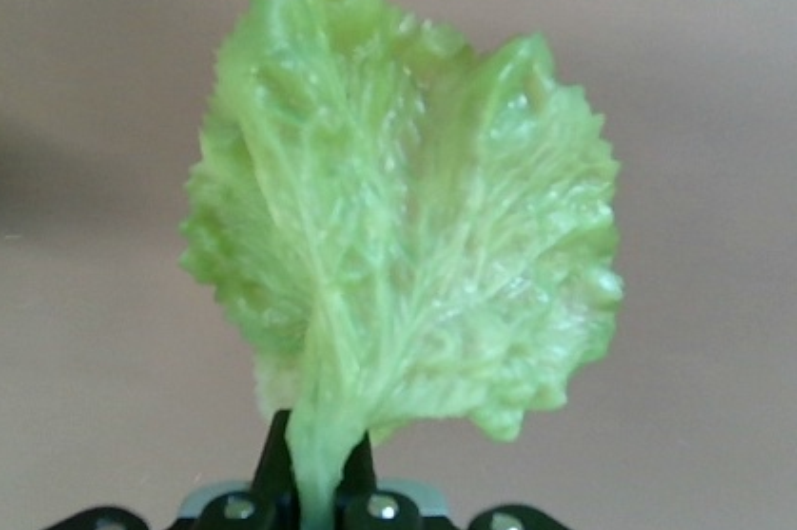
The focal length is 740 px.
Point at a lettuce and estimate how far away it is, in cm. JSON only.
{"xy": [398, 227], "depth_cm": 13.5}
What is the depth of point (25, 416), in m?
0.334
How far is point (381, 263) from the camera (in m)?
0.131
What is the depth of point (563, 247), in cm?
14.4
